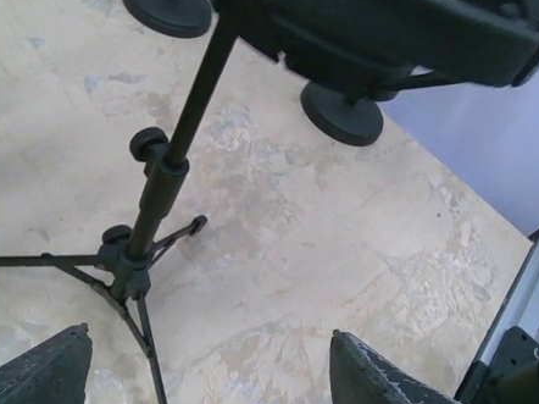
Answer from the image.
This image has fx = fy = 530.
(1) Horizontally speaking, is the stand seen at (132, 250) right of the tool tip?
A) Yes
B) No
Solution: B
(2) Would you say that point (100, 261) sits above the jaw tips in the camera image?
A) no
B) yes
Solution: B
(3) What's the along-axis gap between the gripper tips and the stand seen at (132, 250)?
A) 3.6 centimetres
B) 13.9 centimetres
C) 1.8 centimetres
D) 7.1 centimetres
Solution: B
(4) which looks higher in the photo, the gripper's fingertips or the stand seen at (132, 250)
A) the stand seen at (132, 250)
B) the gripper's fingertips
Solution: A
